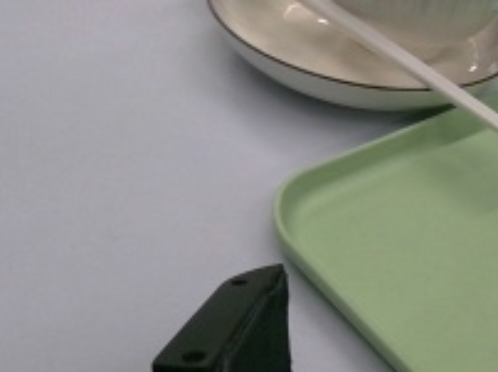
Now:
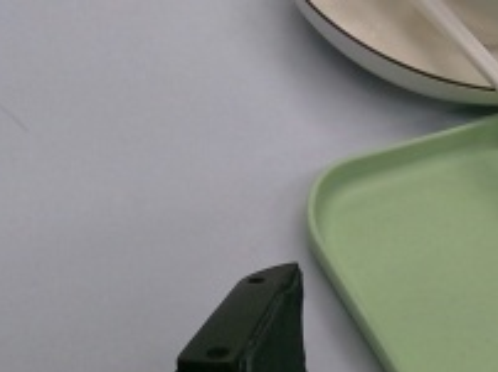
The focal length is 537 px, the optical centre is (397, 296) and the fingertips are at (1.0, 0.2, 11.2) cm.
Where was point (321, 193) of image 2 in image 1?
[285, 202]
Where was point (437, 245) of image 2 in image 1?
[404, 233]
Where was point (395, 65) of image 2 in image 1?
[333, 81]
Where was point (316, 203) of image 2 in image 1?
[282, 211]
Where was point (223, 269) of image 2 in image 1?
[200, 285]
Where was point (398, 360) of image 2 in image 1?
[384, 334]
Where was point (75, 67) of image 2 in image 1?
[36, 133]
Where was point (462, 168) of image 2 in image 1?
[414, 166]
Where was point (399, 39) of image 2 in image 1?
[337, 67]
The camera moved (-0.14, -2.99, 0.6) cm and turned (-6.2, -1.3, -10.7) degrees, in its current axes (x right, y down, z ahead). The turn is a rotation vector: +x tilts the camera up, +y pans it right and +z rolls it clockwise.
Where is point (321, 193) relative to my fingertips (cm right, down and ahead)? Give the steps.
Match in image 1: (285, 202)
Lens distortion: small
With the camera's turn undone = (285, 202) rotated by (6.2, 1.3, 10.7) degrees = (320, 123)
Disparity in y = 123 - 193 = -70 px
Pixels from centre = 123 - 296 = -173 px
Depth = (focal length · move down - pixels from centre · move ahead) / disparity = (537 · (-2.99) - (-173) · 0.6) / (-70) = (-1605.63 - (-103.8)) / (-70) = -1501.83 / (-70) = 21.5 cm
Right of the camera = (x - centre x) · depth / focal length = (321 - 397) · 21.5 / 537 = -3.0 cm
Down from the camera = (y - centre y) · depth / focal length = (193 - 296) · 21.5 / 537 = -4.1 cm
Offset = (right, down, depth) - fingertips = (-3.0, -4.1, 21.5) - (1.0, 0.2, 11.2) = (-4.0, -4.3, 10.3) cm
Would the fingertips close on that exact spot? no
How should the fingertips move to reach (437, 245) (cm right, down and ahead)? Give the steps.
Match in image 1: (404, 233)
Lens distortion: small
With the camera's turn undone = (404, 233) rotated by (6.2, 1.3, 10.7) degrees = (434, 177)
Disparity in y = 177 - 245 = -68 px
Pixels from centre = 177 - 296 = -119 px
Depth = (focal length · move down - pixels from centre · move ahead) / disparity = (537 · (-2.99) - (-119) · 0.6) / (-68) = (-1605.63 - (-71.4)) / (-68) = -1534.23 / (-68) = 22.6 cm
Right of the camera = (x - centre x) · depth / focal length = (437 - 397) · 22.6 / 537 = 1.7 cm
Down from the camera = (y - centre y) · depth / focal length = (245 - 296) · 22.6 / 537 = -2.1 cm
Offset = (right, down, depth) - fingertips = (1.7, -2.1, 22.6) - (1.0, 0.2, 11.2) = (0.7, -2.3, 11.4) cm
Would the fingertips close on that exact spot? no
